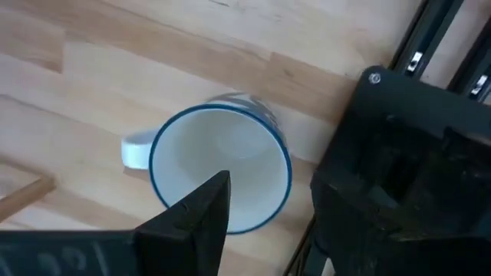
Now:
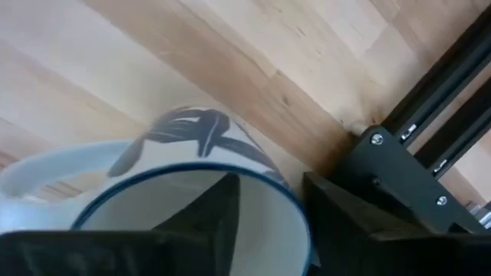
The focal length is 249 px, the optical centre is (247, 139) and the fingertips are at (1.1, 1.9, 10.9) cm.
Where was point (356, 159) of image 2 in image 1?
[360, 102]
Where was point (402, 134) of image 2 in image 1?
[407, 66]
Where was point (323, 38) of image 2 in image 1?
[300, 14]
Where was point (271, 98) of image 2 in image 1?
[275, 75]
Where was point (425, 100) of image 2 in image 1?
[420, 25]
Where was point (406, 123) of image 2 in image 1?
[408, 54]
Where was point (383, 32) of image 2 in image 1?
out of view
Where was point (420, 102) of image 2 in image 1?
[416, 29]
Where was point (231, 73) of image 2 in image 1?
[239, 67]
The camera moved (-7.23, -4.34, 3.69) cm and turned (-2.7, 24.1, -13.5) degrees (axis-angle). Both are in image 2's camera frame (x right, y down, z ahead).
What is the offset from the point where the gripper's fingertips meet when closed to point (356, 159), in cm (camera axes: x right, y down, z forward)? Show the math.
Match in image 1: (360, 102)
Lens distortion: small
Without the rotation = (360, 102) rotated by (2.7, -24.1, 13.5) degrees = (256, 107)
Shift in x = 256 - 356 = -100 px
Pixels from centre = 256 - 247 = 9 px
Depth = (focal length * move right - pixels from centre * move ahead) / shift = (249 * (-7.23) - 9 * 3.69) / (-100) = (-1800.27 - 33.21) / (-100) = -1833.48 / (-100) = 18.3 cm
Right of the camera = (x - centre x) * depth / focal length = (356 - 247) * 18.3 / 249 = 8.0 cm
Down from the camera = (y - centre y) * depth / focal length = (159 - 139) * 18.3 / 249 = 1.5 cm
From the fingertips = (right, down, depth) - fingertips = (8.0, 1.5, 18.3) - (1.1, 1.9, 10.9) = (6.9, -0.4, 7.4) cm
Is that point where the fingertips would close? no
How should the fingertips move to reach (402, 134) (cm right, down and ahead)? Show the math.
Match in image 1: (407, 66)
Lens distortion: small
Without the rotation = (407, 66) rotated by (2.7, -24.1, 13.5) degrees = (298, 88)
Shift in x = 298 - 402 = -104 px
Pixels from centre = 298 - 247 = 51 px
Depth = (focal length * move right - pixels from centre * move ahead) / shift = (249 * (-7.23) - 51 * 3.69) / (-104) = (-1800.27 - 188.19) / (-104) = -1988.46 / (-104) = 19.1 cm
Right of the camera = (x - centre x) * depth / focal length = (402 - 247) * 19.1 / 249 = 11.9 cm
Down from the camera = (y - centre y) * depth / focal length = (134 - 139) * 19.1 / 249 = -0.4 cm
From the fingertips = (right, down, depth) - fingertips = (11.9, -0.4, 19.1) - (1.1, 1.9, 10.9) = (10.8, -2.3, 8.2) cm
Is that point where the fingertips would close? no
